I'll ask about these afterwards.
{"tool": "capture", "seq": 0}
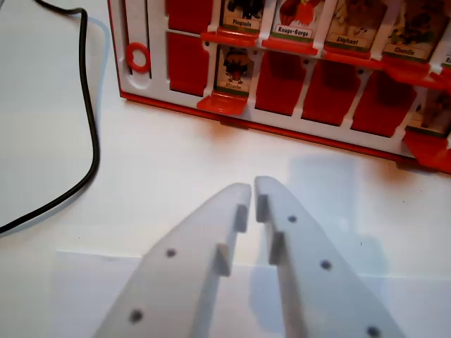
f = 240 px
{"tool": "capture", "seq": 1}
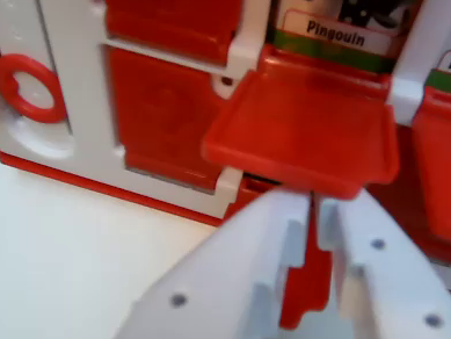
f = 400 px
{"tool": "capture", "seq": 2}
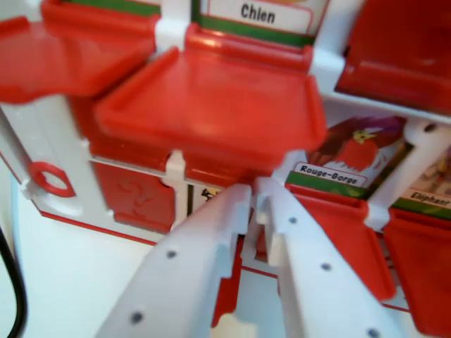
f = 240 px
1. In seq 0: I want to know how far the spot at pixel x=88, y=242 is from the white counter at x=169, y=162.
8.0 centimetres
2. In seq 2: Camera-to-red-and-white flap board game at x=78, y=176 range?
9.0 centimetres
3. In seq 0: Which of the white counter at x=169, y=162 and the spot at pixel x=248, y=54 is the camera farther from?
the white counter at x=169, y=162
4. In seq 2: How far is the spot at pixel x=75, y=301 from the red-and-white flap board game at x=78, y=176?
7.9 centimetres
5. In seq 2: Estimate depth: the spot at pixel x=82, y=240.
12.7 centimetres
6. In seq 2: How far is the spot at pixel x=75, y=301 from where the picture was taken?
12.5 centimetres
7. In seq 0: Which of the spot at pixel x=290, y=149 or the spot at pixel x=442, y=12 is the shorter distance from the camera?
the spot at pixel x=442, y=12
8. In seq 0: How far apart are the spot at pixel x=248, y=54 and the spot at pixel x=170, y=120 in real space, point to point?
7.7 centimetres
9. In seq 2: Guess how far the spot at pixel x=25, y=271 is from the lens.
12.8 centimetres
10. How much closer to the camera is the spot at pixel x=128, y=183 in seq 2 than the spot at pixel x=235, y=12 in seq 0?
5.7 centimetres
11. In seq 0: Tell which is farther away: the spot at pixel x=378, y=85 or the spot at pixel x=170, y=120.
the spot at pixel x=170, y=120
